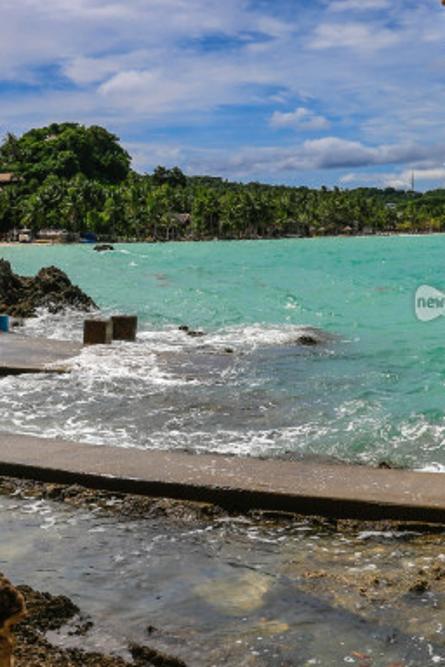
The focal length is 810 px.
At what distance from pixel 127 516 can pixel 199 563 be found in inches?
57.2

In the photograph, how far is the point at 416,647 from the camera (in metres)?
6.48

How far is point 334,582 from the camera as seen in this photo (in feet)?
24.8

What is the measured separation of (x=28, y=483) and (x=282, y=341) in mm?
15108

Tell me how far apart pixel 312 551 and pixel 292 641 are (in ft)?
5.96

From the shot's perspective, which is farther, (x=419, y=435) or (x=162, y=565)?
(x=419, y=435)

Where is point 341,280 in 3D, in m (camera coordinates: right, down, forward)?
(8.18, -3.67, 55.31)

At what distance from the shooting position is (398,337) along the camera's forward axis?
2660cm

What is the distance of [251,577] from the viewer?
302 inches

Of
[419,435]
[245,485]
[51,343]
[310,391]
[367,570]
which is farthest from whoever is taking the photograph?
[51,343]

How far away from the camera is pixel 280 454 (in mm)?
12085

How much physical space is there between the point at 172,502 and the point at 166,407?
18.3ft

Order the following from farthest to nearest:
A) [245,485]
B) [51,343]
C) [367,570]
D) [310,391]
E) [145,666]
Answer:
[51,343] > [310,391] > [245,485] > [367,570] > [145,666]

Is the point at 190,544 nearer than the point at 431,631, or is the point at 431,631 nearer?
the point at 431,631

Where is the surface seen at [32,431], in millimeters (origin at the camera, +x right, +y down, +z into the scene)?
(-3104, 1593, 13223)

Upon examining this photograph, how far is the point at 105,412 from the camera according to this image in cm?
1454

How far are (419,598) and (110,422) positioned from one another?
7.60m

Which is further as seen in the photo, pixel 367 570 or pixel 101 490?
pixel 101 490

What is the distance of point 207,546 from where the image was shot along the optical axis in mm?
8437

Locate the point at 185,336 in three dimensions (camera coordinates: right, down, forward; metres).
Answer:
(-1.17, 0.07, 25.14)

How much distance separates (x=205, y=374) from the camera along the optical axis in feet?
60.8

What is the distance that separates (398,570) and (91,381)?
1018 centimetres

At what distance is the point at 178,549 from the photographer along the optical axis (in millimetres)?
8337
